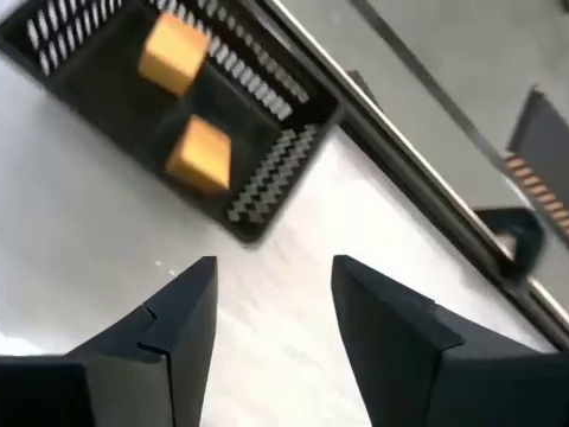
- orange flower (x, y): Not in the image.
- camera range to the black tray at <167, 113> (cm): 23
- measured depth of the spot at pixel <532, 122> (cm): 198
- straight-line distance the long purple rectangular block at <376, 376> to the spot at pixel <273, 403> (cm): Long purple rectangular block not visible.
